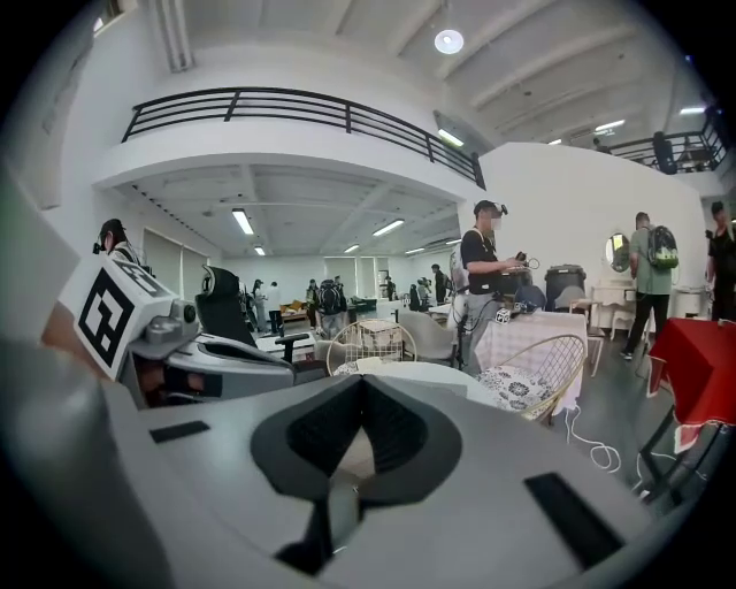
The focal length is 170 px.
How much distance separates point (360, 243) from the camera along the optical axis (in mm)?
5336

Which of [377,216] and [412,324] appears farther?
[377,216]

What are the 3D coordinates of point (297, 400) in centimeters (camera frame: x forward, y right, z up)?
(6.7, -3.1, -4.9)

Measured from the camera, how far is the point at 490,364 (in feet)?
3.433

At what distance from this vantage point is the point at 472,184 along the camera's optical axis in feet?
9.056

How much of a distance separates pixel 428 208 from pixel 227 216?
4.347 m

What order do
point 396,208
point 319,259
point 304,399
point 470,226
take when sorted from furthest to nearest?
point 319,259, point 396,208, point 470,226, point 304,399

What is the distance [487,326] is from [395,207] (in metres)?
3.164

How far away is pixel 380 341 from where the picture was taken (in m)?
1.965

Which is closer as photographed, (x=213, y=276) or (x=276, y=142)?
(x=213, y=276)

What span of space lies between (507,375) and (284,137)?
2.607 meters

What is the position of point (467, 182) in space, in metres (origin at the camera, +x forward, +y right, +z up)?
(2.693, 1.905, 2.051)

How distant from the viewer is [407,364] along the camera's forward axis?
65.1 centimetres

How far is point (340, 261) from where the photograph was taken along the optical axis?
17.755 feet

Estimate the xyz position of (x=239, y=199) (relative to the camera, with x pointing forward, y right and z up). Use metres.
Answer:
(2.362, -2.133, 1.550)

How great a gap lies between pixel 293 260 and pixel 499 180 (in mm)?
5823

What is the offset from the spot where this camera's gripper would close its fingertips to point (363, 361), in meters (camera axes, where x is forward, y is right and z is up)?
(0.878, -0.006, -0.363)

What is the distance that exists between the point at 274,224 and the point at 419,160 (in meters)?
3.396

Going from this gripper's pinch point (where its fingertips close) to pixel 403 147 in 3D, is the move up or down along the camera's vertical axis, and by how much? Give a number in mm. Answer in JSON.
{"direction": "up", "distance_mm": 2286}

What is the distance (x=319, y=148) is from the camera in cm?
151.7

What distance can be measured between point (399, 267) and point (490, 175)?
3559 millimetres

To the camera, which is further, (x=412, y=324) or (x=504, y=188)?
(x=504, y=188)

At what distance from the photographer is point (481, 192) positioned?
289.9cm

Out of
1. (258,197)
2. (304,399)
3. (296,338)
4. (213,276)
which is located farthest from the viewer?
(258,197)

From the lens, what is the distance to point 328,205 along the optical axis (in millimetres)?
2998

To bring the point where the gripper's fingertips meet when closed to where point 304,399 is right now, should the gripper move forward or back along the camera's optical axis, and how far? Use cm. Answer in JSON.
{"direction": "back", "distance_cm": 3.7}

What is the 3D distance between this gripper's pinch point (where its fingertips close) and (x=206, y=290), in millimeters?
1012
